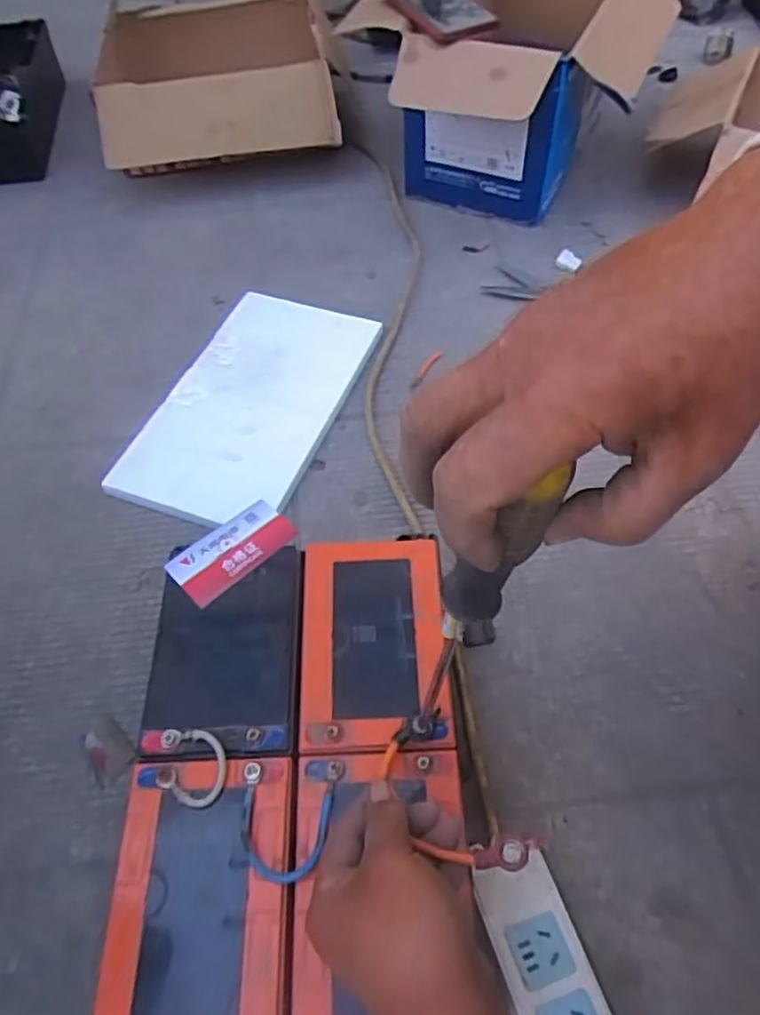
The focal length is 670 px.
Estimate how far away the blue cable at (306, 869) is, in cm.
40.1
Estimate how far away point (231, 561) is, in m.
0.509
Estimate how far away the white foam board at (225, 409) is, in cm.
72.0
